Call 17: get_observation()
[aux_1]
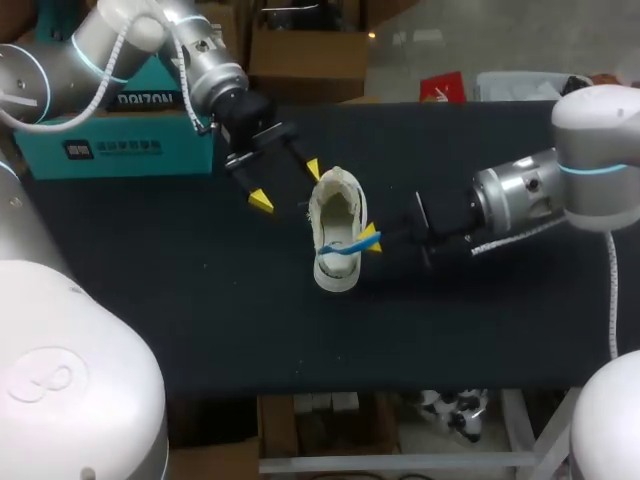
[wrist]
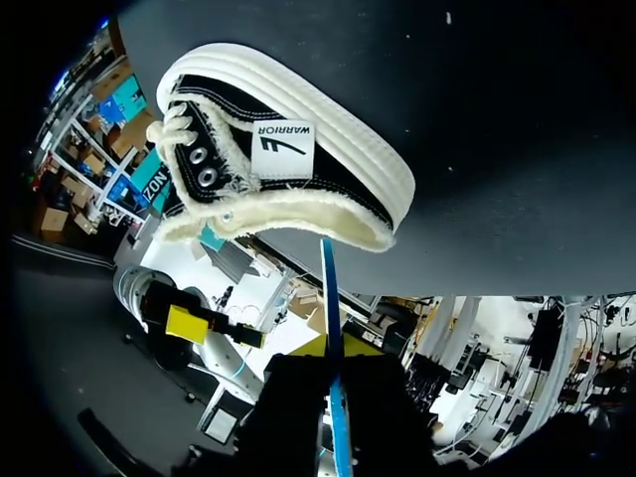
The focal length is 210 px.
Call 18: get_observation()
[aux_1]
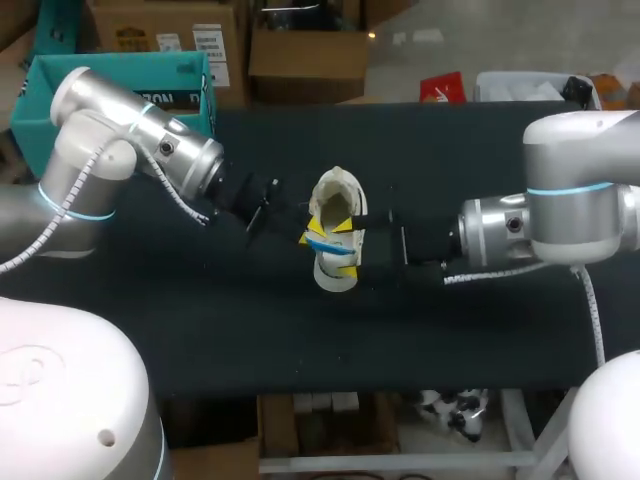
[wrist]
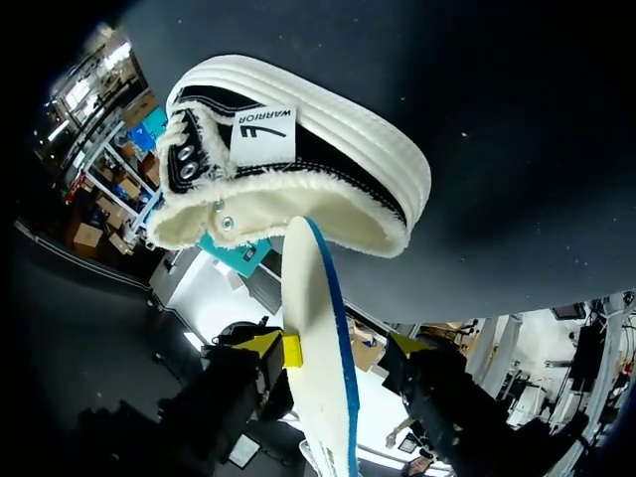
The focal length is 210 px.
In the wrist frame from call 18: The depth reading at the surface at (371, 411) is 2.550 m.
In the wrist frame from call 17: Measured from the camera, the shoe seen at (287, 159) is 0.101 m away.
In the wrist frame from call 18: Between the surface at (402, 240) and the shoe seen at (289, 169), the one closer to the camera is the shoe seen at (289, 169).
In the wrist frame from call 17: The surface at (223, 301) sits 1.668 m from the camera.
